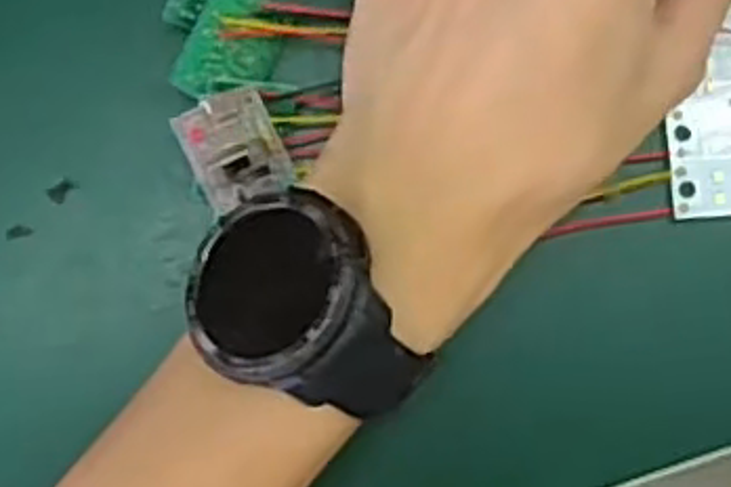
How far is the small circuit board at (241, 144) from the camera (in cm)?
33.0
